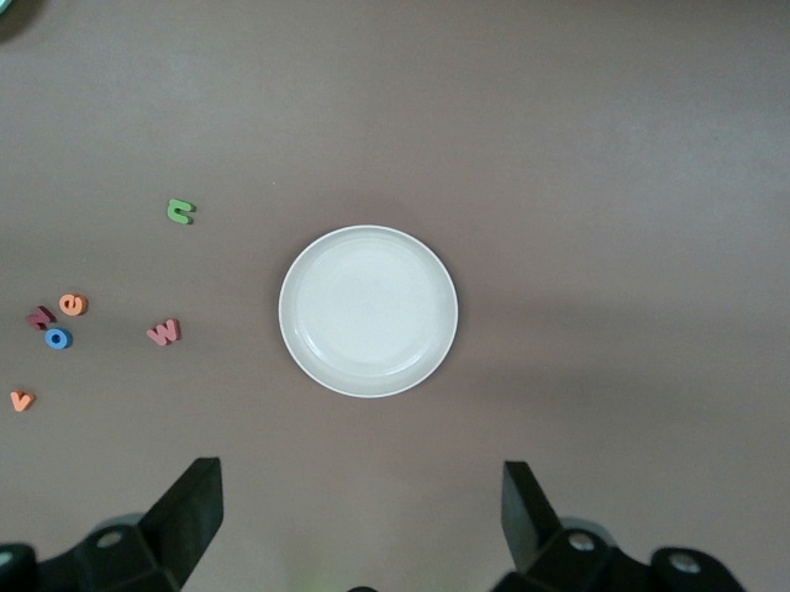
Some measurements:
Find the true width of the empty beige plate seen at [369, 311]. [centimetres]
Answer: 20.0 cm
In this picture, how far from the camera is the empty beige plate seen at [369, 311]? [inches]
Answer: 21.5 in
